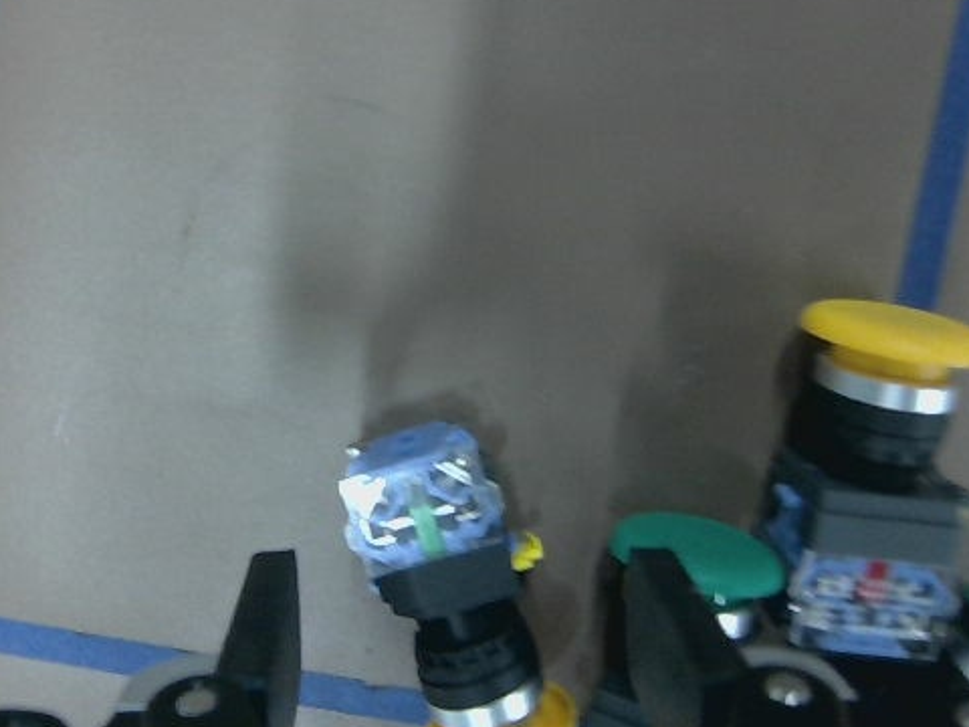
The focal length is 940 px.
- How far left/right must the TCP travel to sit in line with the green-capped button seen at (733, 568)? Use m.
= right 0.065
- Tell me the along-axis distance from the gripper's tips to the green-capped button seen at (733, 568). Use m. Leave out the unit.
= 0.048
